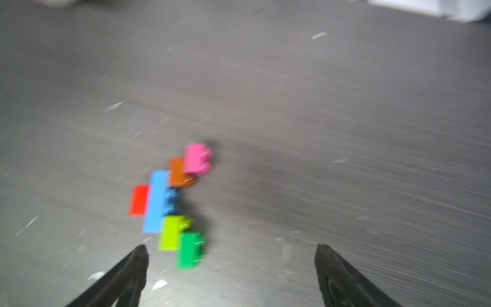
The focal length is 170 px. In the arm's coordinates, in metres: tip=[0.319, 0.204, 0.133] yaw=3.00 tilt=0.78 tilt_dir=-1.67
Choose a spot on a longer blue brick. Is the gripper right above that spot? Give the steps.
Longer blue brick: at (156, 202)
Where the gripper would land: (244, 232)
Error right in the picture ≈ -0.096 m
Error up in the picture ≈ 0.031 m
Picture right, in the arm's axes = (cos(yaw), sin(yaw)) = (cos(3.00), sin(3.00)) = (-0.990, 0.141)
Picture up, in the arm's axes = (-sin(yaw), cos(yaw)) = (-0.141, -0.990)
Move = error right × picture right + error up × picture up = -0.096 × (-0.990, 0.141) + 0.031 × (-0.141, -0.990) = (0.091, -0.044) m
Goal = tip + move = (0.319, 0.204) + (0.091, -0.044) = (0.410, 0.160) m
Length of the move = √(0.091² + (-0.044)²) = 0.101 m
Lined up (within 0.02 m)? 0.101 ≥ 0.02, so no
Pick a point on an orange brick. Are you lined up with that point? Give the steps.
Orange brick: at (178, 171)
Where the gripper would land: (244, 232)
Error right in the picture ≈ -0.077 m
Error up in the picture ≈ 0.064 m
Picture right, in the arm's axes = (cos(yaw), sin(yaw)) = (cos(3.00), sin(3.00)) = (-0.990, 0.141)
Picture up, in the arm's axes = (-sin(yaw), cos(yaw)) = (-0.141, -0.990)
Move = error right × picture right + error up × picture up = -0.077 × (-0.990, 0.141) + 0.064 × (-0.141, -0.990) = (0.067, -0.074) m
Goal = tip + move = (0.319, 0.204) + (0.067, -0.074) = (0.386, 0.130) m
Length of the move = √(0.067² + (-0.074)²) = 0.100 m
Lined up (within 0.02 m)? 0.100 ≥ 0.02, so no
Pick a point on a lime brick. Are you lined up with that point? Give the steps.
Lime brick: at (171, 232)
Where the gripper would land: (244, 232)
Error right in the picture ≈ -0.076 m
Error up in the picture ≈ 0.002 m
Picture right, in the arm's axes = (cos(yaw), sin(yaw)) = (cos(3.00), sin(3.00)) = (-0.990, 0.141)
Picture up, in the arm's axes = (-sin(yaw), cos(yaw)) = (-0.141, -0.990)
Move = error right × picture right + error up × picture up = -0.076 × (-0.990, 0.141) + 0.002 × (-0.141, -0.990) = (0.075, -0.013) m
Goal = tip + move = (0.319, 0.204) + (0.075, -0.013) = (0.394, 0.191) m
Length of the move = √(0.075² + (-0.013)²) = 0.076 m
Lined up (within 0.02 m)? 0.076 ≥ 0.02, so no
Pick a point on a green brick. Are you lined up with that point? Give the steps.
Green brick: at (189, 250)
Where the gripper would land: (244, 232)
Error right in the picture ≈ -0.056 m
Error up in the picture ≈ -0.013 m
Picture right, in the arm's axes = (cos(yaw), sin(yaw)) = (cos(3.00), sin(3.00)) = (-0.990, 0.141)
Picture up, in the arm's axes = (-sin(yaw), cos(yaw)) = (-0.141, -0.990)
Move = error right × picture right + error up × picture up = -0.056 × (-0.990, 0.141) + (-0.013) × (-0.141, -0.990) = (0.057, 0.005) m
Goal = tip + move = (0.319, 0.204) + (0.057, 0.005) = (0.376, 0.209) m
Length of the move = √(0.057² + 0.005²) = 0.057 m
Lined up (within 0.02 m)? 0.057 ≥ 0.02, so no
